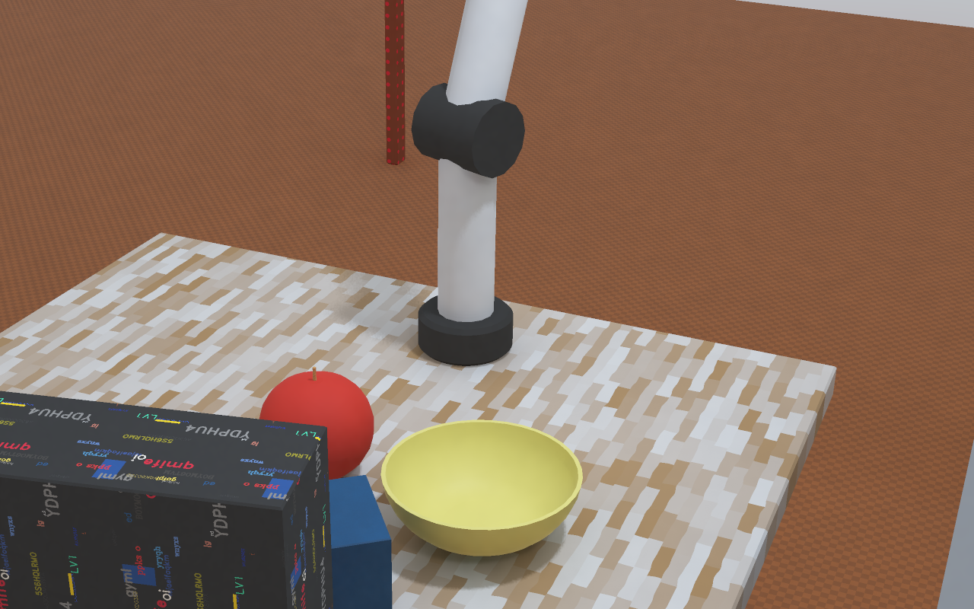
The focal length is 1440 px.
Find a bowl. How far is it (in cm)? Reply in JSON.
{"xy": [481, 486], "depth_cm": 104.0}
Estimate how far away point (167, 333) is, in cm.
126.0
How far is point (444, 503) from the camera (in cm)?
102.4
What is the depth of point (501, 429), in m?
1.05
